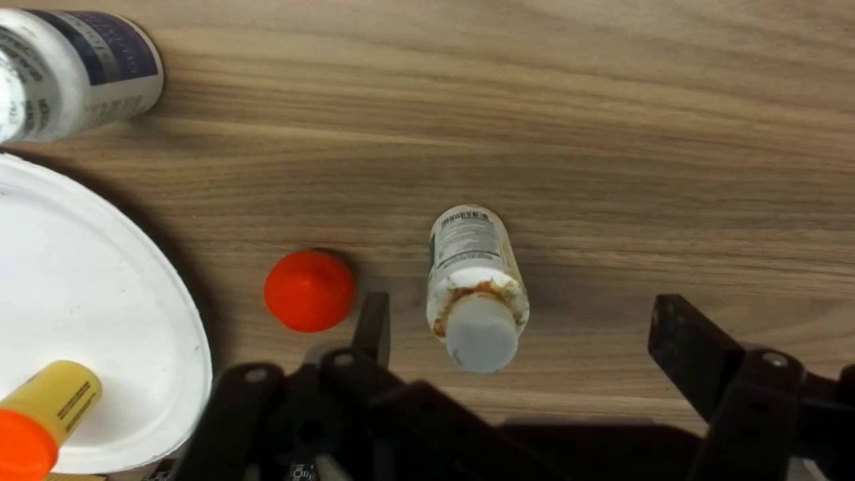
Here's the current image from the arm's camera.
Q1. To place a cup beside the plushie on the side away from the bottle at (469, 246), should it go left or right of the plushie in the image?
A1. Left

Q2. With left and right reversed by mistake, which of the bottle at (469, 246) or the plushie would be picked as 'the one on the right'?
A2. The plushie

